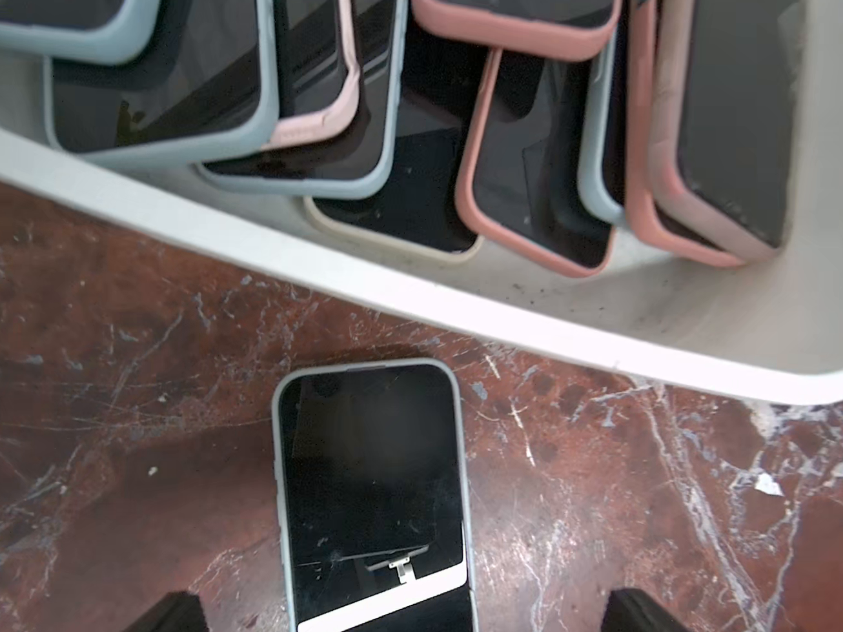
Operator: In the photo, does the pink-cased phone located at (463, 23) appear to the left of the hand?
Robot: No
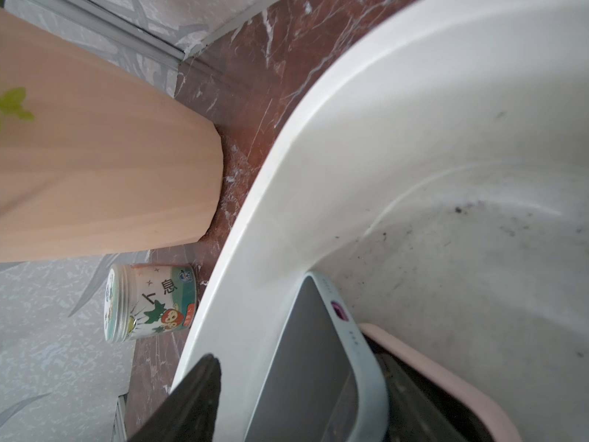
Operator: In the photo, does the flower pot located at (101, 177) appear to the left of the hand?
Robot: Yes
